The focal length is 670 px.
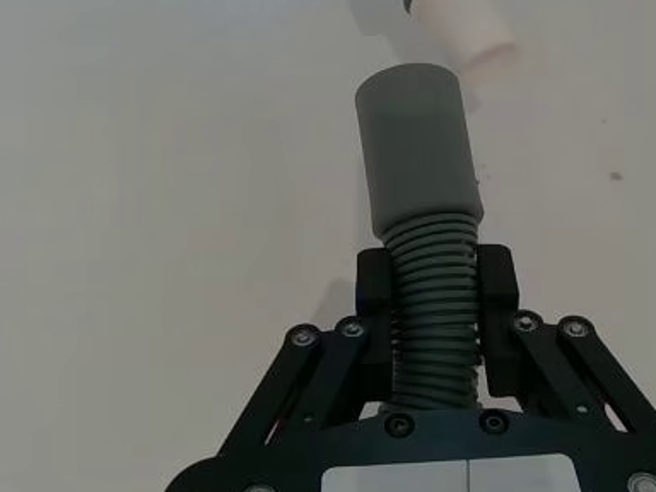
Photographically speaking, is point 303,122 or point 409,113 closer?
point 409,113

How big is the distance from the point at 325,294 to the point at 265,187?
4.1cm

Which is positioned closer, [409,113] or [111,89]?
[409,113]

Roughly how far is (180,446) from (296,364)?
6.1 cm

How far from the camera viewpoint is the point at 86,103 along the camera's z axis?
8.83 inches

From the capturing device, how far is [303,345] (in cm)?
14.5

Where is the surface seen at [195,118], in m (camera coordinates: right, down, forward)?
(-0.043, -0.042, 0.226)

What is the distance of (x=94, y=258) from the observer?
20.5 centimetres

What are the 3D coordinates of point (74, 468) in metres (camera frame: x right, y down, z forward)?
(-0.064, 0.056, 0.183)

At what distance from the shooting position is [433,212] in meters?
0.158

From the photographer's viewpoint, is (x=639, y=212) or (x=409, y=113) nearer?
(x=409, y=113)

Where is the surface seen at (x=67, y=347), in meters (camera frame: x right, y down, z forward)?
(-0.070, 0.027, 0.194)

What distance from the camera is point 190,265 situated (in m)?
0.206

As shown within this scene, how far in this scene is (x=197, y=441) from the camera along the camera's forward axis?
0.187m

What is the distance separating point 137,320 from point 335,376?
0.264 ft

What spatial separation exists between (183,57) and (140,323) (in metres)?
0.094

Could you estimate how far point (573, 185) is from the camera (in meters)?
0.257

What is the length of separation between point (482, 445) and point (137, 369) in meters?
0.114

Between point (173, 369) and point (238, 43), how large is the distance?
0.115m

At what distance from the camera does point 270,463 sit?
0.112 meters

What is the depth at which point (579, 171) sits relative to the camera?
259mm
